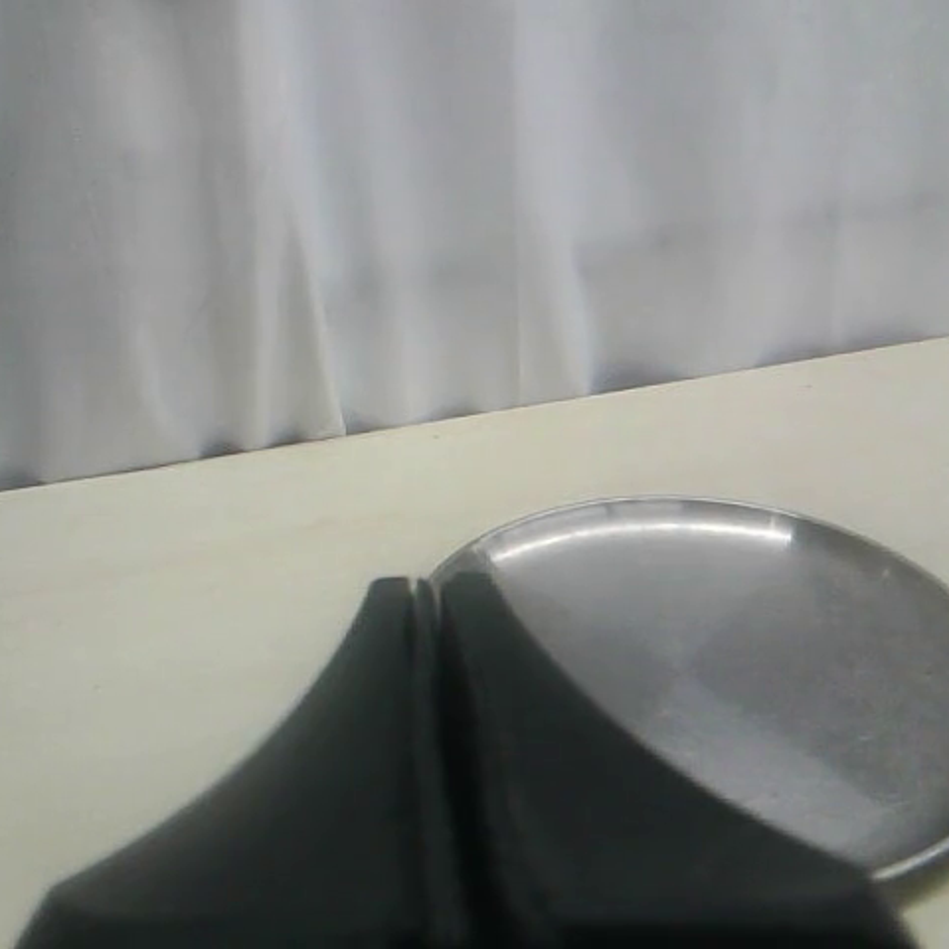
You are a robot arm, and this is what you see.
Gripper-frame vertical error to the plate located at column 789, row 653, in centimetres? 16.8 centimetres down
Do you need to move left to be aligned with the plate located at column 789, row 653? no
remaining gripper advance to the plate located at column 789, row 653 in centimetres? 26.4 centimetres
